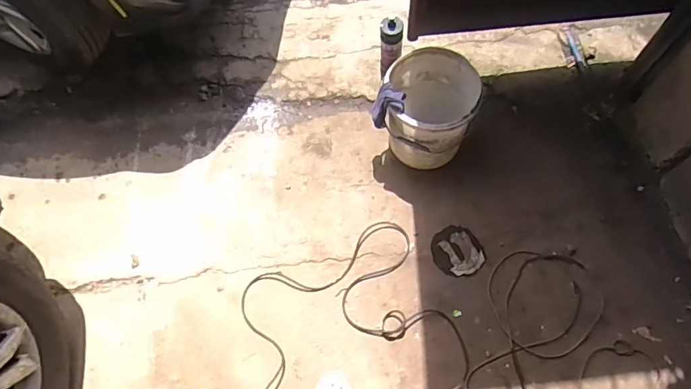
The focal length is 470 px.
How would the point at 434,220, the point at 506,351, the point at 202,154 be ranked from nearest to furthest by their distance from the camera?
the point at 506,351, the point at 434,220, the point at 202,154

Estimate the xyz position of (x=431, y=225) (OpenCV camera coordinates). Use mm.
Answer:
(284, 104, 1543)

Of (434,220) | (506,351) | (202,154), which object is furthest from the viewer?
(202,154)

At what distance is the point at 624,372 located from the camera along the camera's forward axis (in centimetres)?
133.4

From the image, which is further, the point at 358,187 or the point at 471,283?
the point at 358,187

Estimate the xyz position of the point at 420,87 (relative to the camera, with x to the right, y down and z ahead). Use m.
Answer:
(0.257, -0.367, 1.598)

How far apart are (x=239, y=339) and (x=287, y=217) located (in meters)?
0.41

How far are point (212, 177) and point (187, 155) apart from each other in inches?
5.84

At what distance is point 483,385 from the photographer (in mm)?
1346

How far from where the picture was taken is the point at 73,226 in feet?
5.42

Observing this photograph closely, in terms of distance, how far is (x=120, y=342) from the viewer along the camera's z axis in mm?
1465

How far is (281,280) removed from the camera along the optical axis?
59.17 inches

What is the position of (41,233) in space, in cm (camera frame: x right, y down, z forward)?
(-103.0, 13.1, 163.8)

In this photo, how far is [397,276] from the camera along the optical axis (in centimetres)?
148.1

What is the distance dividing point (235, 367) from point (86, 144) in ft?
3.31

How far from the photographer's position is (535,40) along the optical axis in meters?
1.82

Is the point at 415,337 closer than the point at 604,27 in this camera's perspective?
Yes

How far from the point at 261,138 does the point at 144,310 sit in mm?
695

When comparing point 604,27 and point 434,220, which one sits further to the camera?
point 604,27

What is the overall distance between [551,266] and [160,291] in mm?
1251

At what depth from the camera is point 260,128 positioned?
175.4 cm

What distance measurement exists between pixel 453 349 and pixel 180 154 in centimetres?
114.9

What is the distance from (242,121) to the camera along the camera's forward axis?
178.9 centimetres
